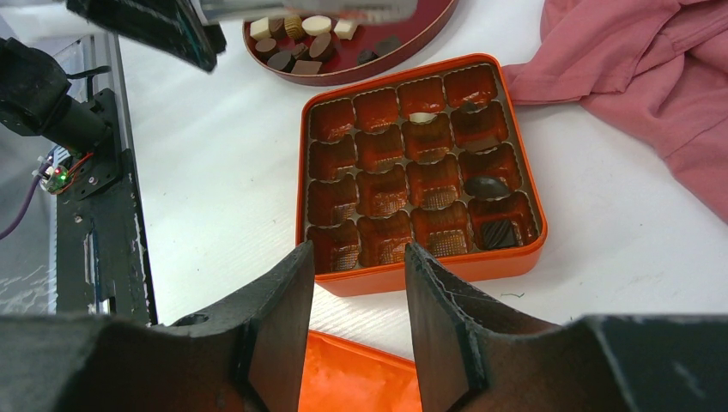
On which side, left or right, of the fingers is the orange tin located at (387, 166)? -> right
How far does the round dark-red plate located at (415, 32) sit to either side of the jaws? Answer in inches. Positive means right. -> 2.5
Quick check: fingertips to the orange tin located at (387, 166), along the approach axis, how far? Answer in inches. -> 6.5
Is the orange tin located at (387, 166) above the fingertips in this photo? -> yes
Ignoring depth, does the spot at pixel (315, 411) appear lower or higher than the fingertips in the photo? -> lower
